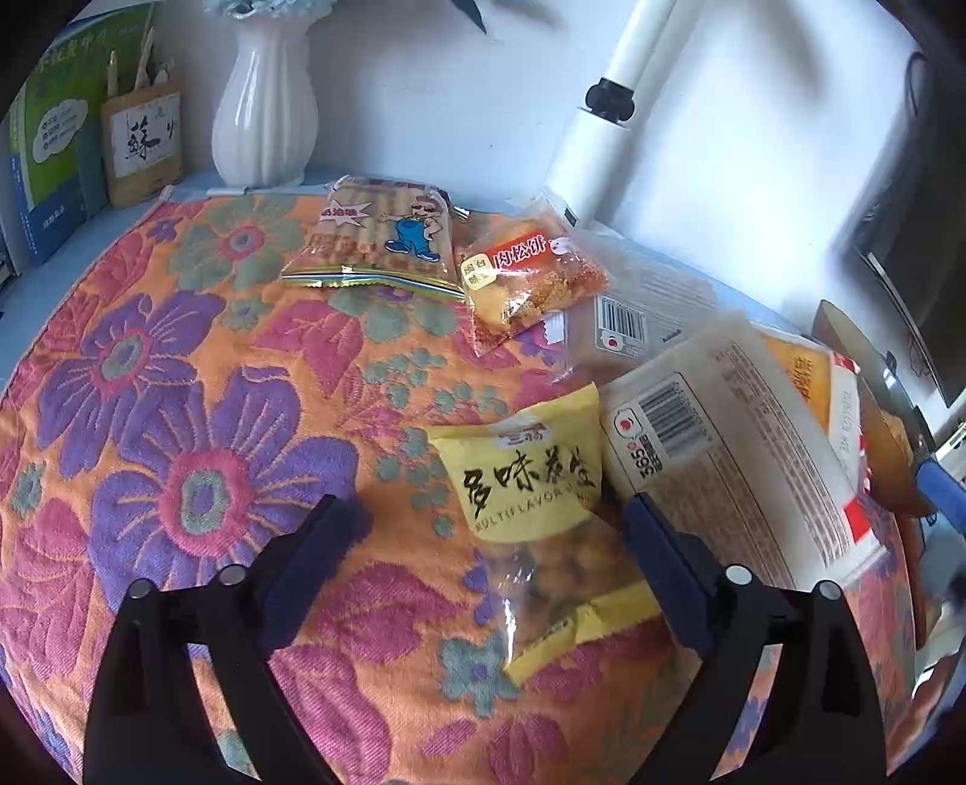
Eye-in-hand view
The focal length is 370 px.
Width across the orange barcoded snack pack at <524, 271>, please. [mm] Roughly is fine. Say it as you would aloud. Fifty-six millimetres.
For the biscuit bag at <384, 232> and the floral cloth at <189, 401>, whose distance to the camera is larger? The biscuit bag.
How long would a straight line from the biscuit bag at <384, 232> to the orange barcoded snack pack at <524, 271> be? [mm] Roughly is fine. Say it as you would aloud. Seventy-three millimetres.
